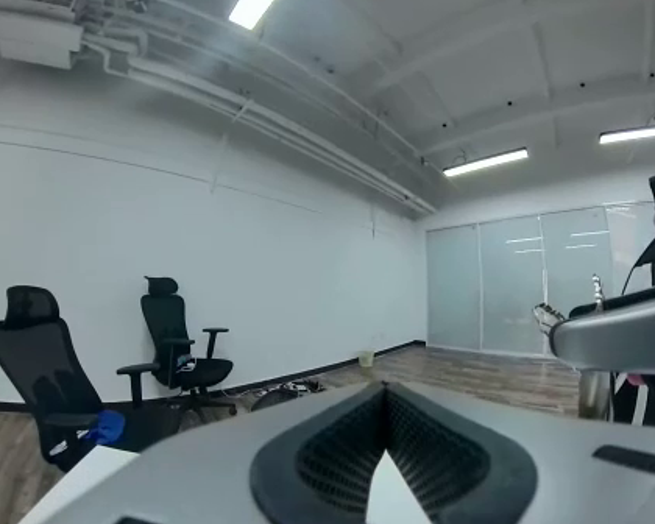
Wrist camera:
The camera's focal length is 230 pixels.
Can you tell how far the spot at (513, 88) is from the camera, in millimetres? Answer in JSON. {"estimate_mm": 2229}
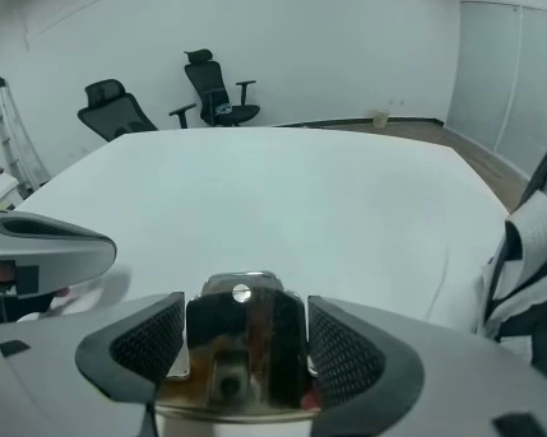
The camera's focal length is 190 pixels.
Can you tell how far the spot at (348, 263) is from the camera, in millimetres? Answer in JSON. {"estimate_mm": 156}
